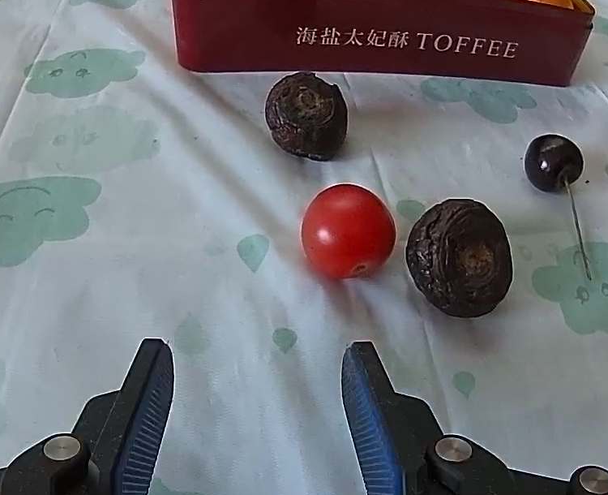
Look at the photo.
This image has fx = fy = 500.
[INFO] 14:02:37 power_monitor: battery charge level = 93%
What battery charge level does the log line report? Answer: The log line reports a battery charge level of 93%.
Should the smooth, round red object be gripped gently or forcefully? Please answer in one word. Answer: Gently
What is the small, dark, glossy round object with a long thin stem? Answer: It is a dark cherry.
How much more remote from the camera is the red TOFFEE tin at pixel (381, 42) than the large red tomato at pixel (348, 231) in centimetres? A rough figure will do. Return JSON. Answer: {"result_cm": 8}
please estimate depth for the point at (605, 328)
(in centimetres) A rough figure will do. Return JSON. Answer: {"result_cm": 17}
Which is the more faraway one, the point at (585, 98) or the point at (561, 378)? Return JSON. Answer: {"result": "point at (585, 98)"}
How far from the camera would you say the dark cherry at pixel (554, 162) is in centimetres? A rough figure will do. Return JSON. Answer: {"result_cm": 19}
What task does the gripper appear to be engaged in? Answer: Picking up items from a table
